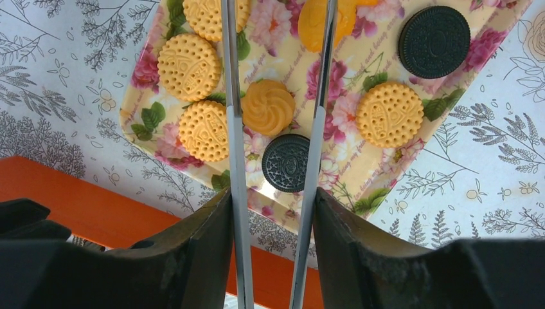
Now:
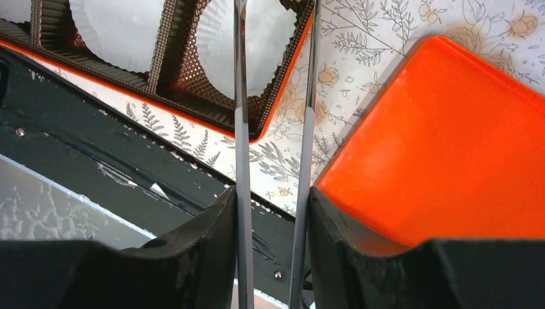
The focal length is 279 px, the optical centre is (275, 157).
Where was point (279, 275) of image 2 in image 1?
out of view
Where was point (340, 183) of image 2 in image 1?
out of view
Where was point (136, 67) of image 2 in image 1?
out of view
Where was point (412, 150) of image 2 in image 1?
out of view
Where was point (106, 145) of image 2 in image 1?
out of view
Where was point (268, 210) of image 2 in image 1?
out of view
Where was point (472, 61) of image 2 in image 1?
out of view
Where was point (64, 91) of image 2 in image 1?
out of view
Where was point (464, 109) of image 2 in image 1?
out of view
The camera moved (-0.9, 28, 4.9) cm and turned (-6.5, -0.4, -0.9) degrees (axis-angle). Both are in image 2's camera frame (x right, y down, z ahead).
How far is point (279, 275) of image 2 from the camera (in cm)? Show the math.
In image 1: out of view, so can't triangulate
Depth by eye ~ 36.2 cm
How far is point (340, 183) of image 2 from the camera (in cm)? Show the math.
In image 1: out of view, so can't triangulate
Depth by eye ~ 31.1 cm
